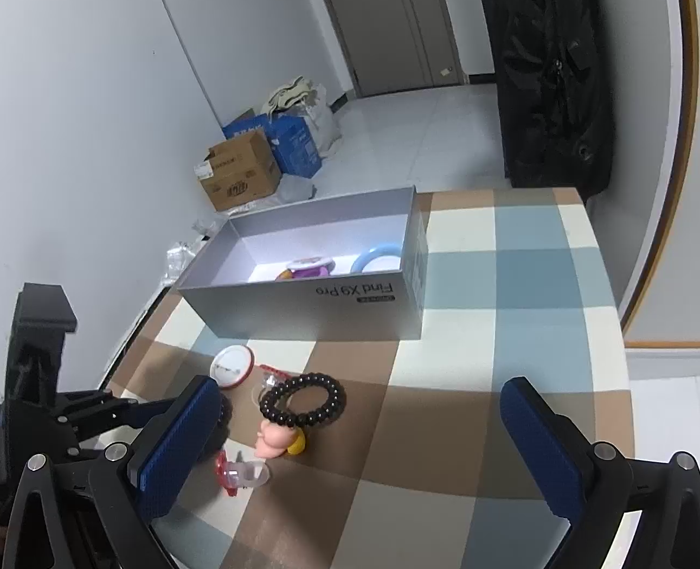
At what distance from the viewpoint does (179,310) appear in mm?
333

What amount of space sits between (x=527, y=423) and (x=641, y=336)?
53.1cm

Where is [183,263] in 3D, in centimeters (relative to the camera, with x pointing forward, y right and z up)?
(108.4, -59.2, 7.4)

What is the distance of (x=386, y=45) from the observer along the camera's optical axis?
1.988 meters

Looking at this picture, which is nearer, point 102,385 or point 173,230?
point 102,385

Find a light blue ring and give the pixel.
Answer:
(378, 259)

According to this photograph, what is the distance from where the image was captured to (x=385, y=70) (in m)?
2.149

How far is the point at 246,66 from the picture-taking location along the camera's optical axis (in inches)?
54.25

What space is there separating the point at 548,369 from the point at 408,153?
1.381 metres

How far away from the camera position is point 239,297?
0.231 meters

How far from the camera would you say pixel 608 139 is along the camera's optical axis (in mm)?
325

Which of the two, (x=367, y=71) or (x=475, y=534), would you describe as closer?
(x=475, y=534)

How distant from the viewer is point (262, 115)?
46.94 inches

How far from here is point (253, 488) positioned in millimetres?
174

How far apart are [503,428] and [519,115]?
42.0 cm

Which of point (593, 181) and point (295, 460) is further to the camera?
point (593, 181)

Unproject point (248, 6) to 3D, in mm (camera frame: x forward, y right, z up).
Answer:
(1277, -570, 1494)

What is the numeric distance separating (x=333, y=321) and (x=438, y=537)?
15.1 cm
